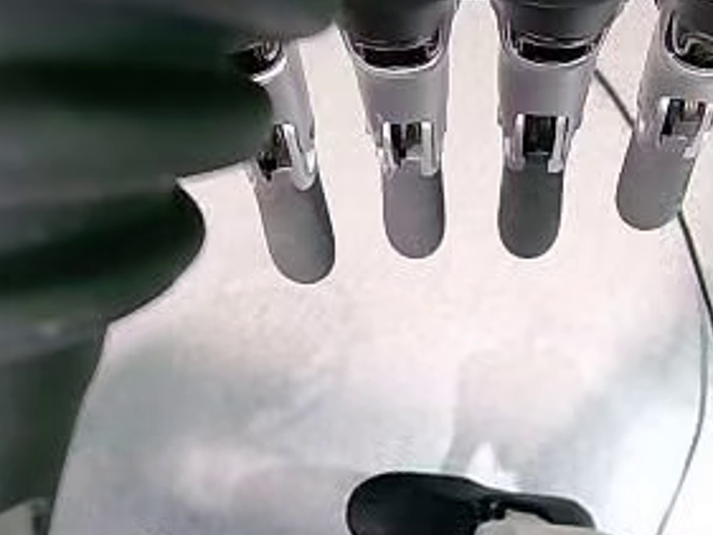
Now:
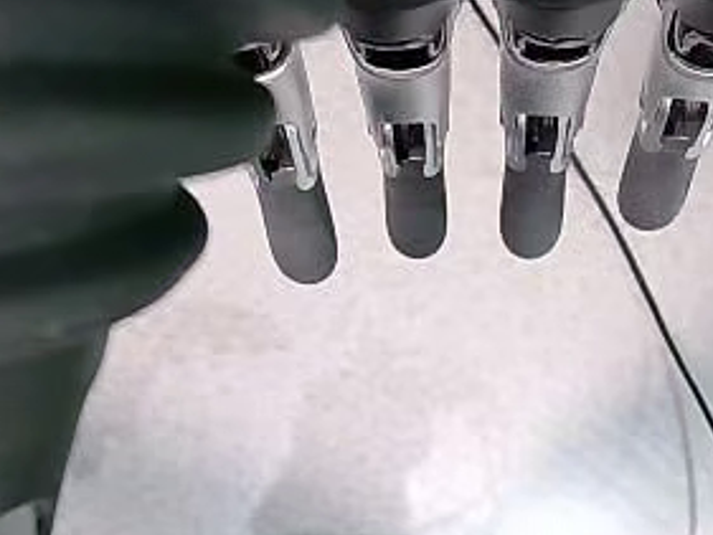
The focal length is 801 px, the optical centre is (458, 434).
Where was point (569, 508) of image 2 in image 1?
[637, 408]
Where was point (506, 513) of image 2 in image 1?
[582, 416]
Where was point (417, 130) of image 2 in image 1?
on the gripper
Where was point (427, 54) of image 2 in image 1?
on the gripper
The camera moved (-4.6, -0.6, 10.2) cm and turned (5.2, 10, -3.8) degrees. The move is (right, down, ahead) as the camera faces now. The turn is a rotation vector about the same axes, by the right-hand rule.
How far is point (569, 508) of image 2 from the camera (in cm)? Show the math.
In image 1: (637, 408)
Lens distortion: small
Corrected for the turn = (637, 408) rotated by (-5.2, -10, 3.8) degrees = (493, 488)
Parallax in x = 493 − 569 = -76 px
Pixels from centre = 493 − 458 = 35 px
Depth = (focal length × move right − pixels from centre × move ahead) ÷ parallax = (801 × (-4.6) − 35 × 10.2) ÷ (-76) = (-3684.6 − 357) ÷ (-76) = -4041.6 ÷ (-76) = 53.2 cm
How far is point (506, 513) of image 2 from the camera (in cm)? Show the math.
In image 1: (582, 416)
Lens distortion: small
Corrected for the turn = (582, 416) rotated by (-5.2, -10, 3.8) degrees = (440, 492)
Parallax in x = 440 − 506 = -66 px
Pixels from centre = 440 − 458 = -18 px
Depth = (focal length × move right − pixels from centre × move ahead) ÷ parallax = (801 × (-4.6) − (-18) × 10.2) ÷ (-66) = (-3684.6 − (-183.6)) ÷ (-66) = -3501 ÷ (-66) = 53.0 cm
